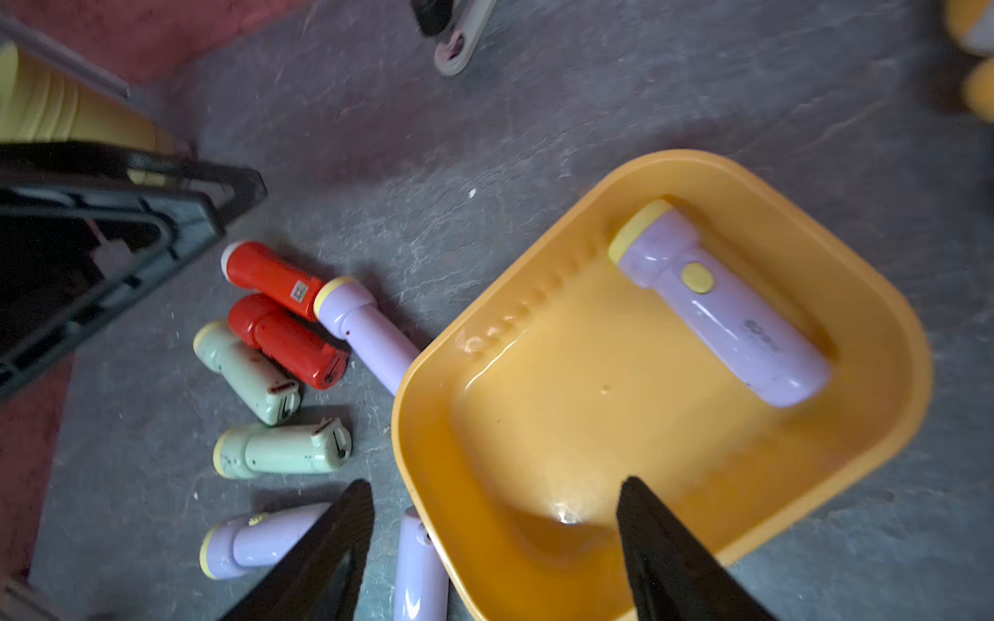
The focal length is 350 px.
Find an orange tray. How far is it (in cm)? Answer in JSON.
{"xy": [567, 389], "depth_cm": 24.7}
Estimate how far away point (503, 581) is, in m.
0.203
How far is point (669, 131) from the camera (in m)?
0.251
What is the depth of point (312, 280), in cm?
32.4
